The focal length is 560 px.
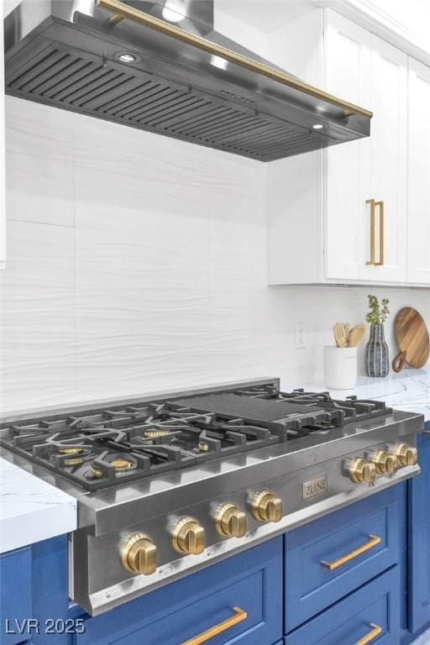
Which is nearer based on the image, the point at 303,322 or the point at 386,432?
the point at 386,432

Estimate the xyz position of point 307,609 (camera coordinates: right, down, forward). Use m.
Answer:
(0.22, 0.68, 1.34)

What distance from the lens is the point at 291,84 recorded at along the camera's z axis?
153 cm

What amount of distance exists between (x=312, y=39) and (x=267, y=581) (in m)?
1.78

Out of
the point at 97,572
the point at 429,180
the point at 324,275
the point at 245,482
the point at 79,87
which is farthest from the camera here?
the point at 429,180

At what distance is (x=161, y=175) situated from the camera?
6.24 feet

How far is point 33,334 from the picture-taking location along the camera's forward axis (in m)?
1.59

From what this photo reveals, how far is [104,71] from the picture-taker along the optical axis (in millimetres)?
1383

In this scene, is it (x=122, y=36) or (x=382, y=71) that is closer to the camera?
(x=122, y=36)

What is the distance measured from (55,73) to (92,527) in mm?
1083

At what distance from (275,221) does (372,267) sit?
425mm

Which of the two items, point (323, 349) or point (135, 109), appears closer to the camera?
point (135, 109)

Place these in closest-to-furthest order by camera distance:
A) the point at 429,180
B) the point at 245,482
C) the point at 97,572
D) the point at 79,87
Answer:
the point at 97,572
the point at 245,482
the point at 79,87
the point at 429,180

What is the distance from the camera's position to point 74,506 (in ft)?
3.04

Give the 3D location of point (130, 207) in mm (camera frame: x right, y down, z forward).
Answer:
(-271, -371, 1814)

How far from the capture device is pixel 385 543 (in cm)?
162

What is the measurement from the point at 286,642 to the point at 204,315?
1.09 m

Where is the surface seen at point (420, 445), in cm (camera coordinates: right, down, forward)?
(67, 40, 183)

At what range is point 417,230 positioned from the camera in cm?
249

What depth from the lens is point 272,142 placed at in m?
1.97

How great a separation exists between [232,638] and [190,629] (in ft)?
0.42

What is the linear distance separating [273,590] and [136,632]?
36cm

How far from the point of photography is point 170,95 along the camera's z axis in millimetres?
1546
